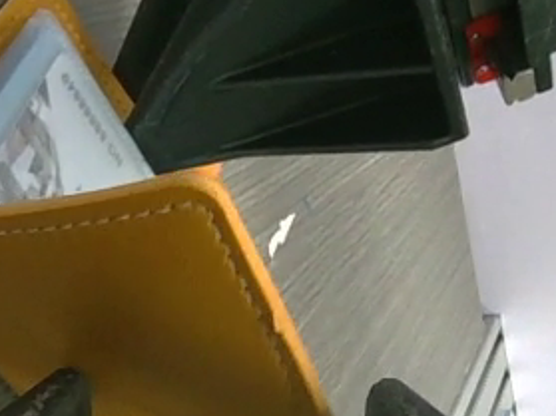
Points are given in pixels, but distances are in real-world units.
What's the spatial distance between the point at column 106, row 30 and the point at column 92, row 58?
roughly 19 mm
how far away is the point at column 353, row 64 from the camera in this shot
About 181 mm.
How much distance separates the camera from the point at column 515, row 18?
Depth: 174 mm.
